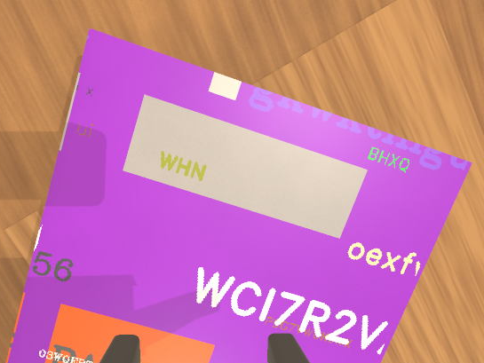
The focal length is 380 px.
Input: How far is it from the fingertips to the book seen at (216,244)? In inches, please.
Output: roughly 1.9 inches
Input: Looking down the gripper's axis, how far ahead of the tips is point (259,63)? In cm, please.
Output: Looks like 8.2 centimeters.
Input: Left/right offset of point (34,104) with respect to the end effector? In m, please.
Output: Probably 0.074 meters left.
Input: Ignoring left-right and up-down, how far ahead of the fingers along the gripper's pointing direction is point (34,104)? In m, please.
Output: I'd say 0.077 meters.
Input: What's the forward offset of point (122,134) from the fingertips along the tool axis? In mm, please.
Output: Estimated 42 millimeters.
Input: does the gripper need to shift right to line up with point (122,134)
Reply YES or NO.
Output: NO
